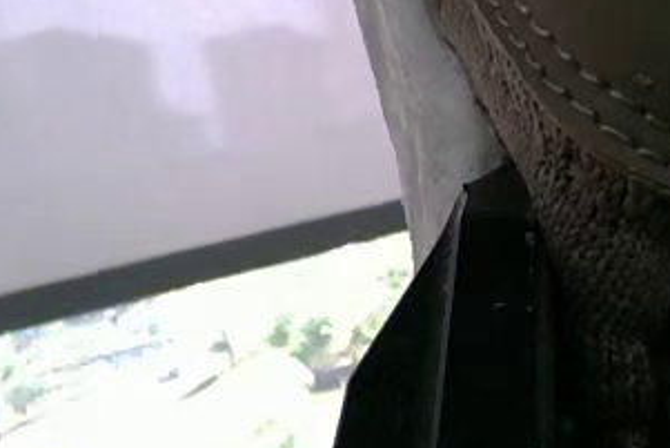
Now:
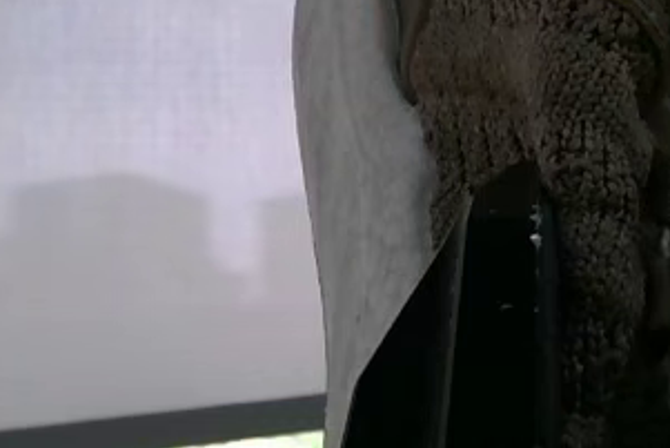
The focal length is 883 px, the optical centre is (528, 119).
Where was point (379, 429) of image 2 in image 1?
on the gripper
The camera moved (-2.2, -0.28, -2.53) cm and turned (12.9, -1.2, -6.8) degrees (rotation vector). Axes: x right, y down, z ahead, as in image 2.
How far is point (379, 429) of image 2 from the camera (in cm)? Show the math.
Same point in image 1: it moves with the camera, so can't triangulate
Estimated depth ~ 6.5 cm
